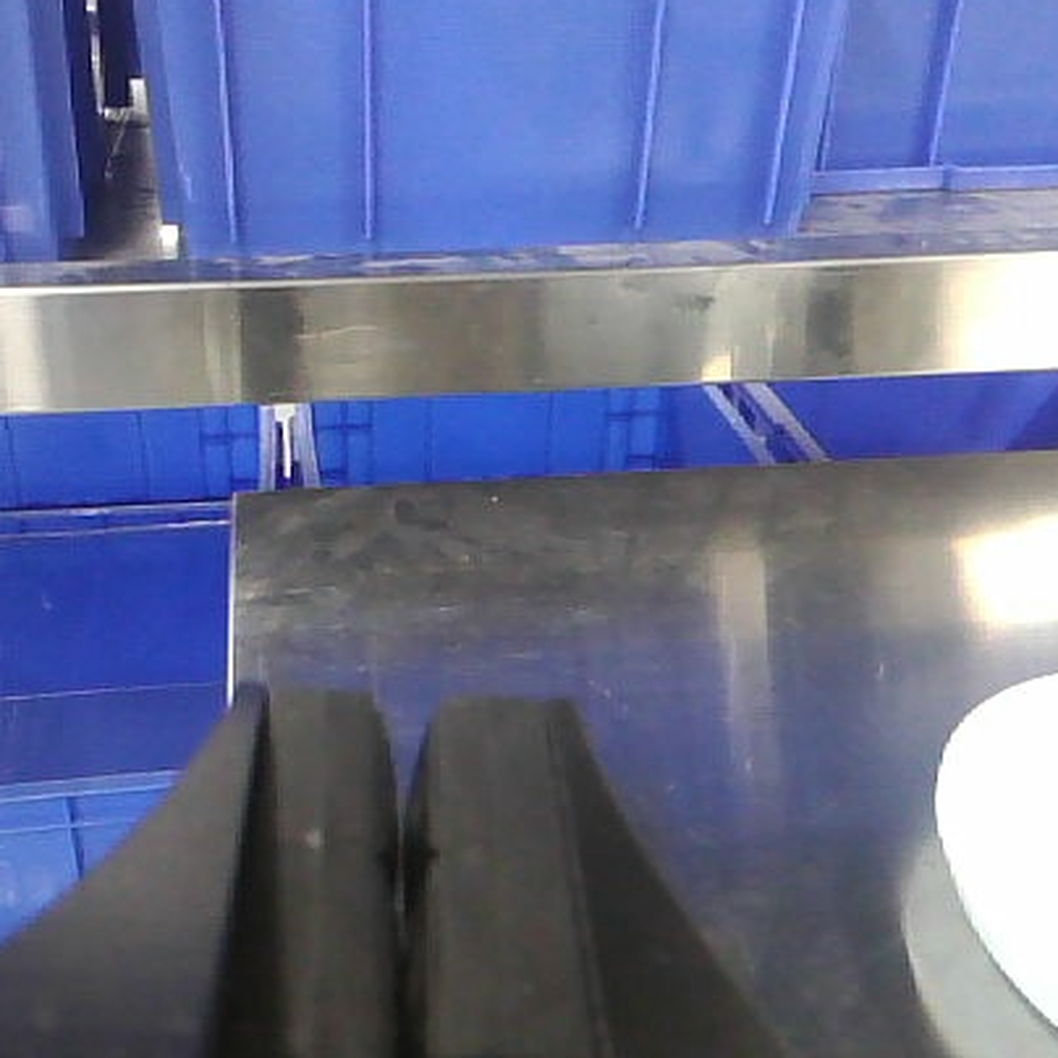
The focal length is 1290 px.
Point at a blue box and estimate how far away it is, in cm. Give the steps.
Location: (394, 90)
Opposite edges: (150, 91), (826, 91)
Size in the image = 826 - 150 = 676 px
True size: about 31.9 cm
Depth = focal length * true size / size in the image = 1290 * 31.9 / 676 = 60.9 cm
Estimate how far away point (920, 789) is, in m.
0.433
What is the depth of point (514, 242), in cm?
63.8
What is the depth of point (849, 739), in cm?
45.5
